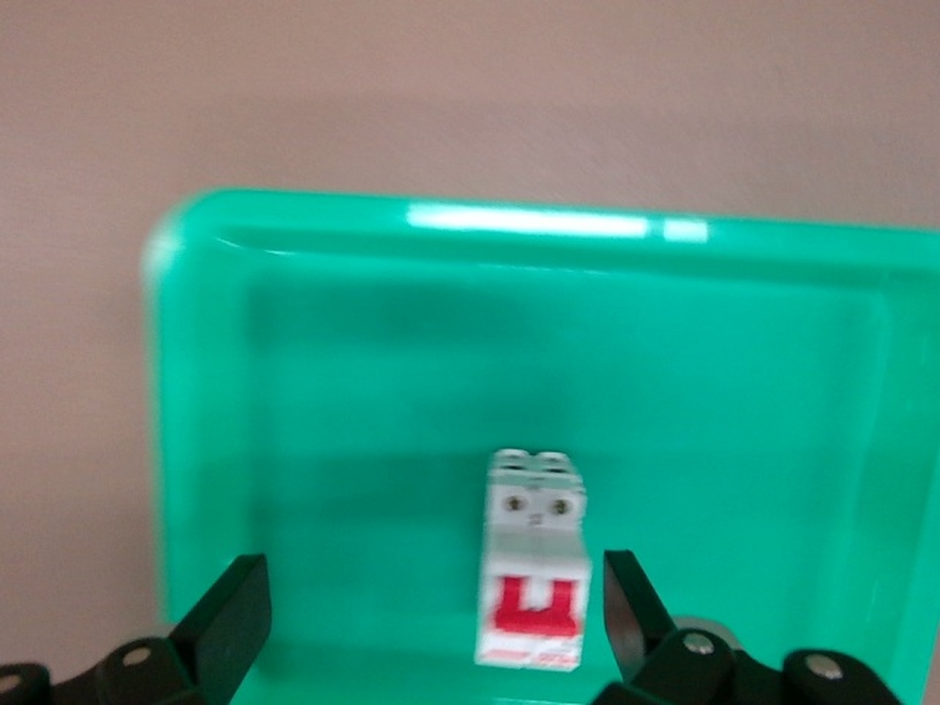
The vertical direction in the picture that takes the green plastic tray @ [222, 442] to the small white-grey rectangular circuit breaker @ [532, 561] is down.
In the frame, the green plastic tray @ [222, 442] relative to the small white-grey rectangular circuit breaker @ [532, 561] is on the left.
